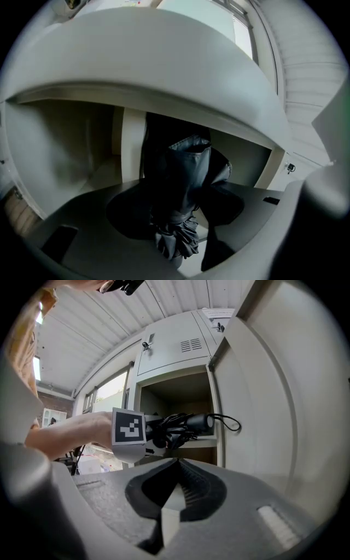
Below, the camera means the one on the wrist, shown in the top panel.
distance from camera to the spot at pixel (x=244, y=151) = 15.4 centimeters
the folded black umbrella at (x=180, y=175) z distance from camera = 6.2 centimeters
depth of the spot at pixel (x=176, y=155) = 6.1 centimeters
more distant of the spot at pixel (x=208, y=155) / the spot at pixel (x=246, y=148) = the spot at pixel (x=246, y=148)
